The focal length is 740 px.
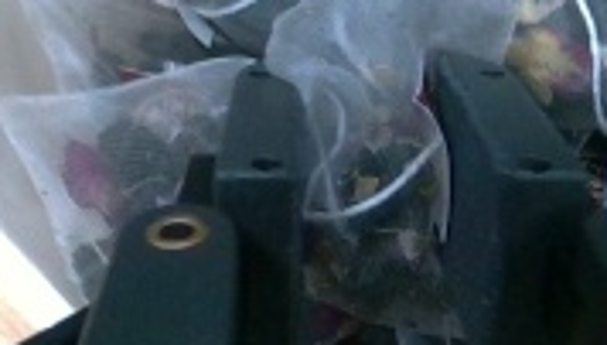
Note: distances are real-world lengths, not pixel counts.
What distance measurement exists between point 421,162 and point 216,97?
0.03 meters

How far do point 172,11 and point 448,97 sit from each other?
0.06 meters

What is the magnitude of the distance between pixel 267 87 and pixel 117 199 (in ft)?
0.09

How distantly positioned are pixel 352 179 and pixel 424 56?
0.02 metres

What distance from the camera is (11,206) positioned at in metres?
0.12

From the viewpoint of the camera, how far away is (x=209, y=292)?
2.50 inches

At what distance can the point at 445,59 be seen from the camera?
0.295 feet

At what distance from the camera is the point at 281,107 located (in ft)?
0.29

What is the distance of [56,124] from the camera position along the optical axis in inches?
4.20

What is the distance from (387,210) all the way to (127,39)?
0.06m

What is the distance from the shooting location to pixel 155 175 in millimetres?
100

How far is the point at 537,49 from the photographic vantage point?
8.9cm

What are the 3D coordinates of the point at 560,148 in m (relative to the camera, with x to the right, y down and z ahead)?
(0.026, -0.003, 0.076)

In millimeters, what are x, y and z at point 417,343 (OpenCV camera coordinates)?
(13, 20, 89)

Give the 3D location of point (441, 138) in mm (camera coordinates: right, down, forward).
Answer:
(16, -4, 87)

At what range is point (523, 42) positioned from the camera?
9.0cm

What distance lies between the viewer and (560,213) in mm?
73
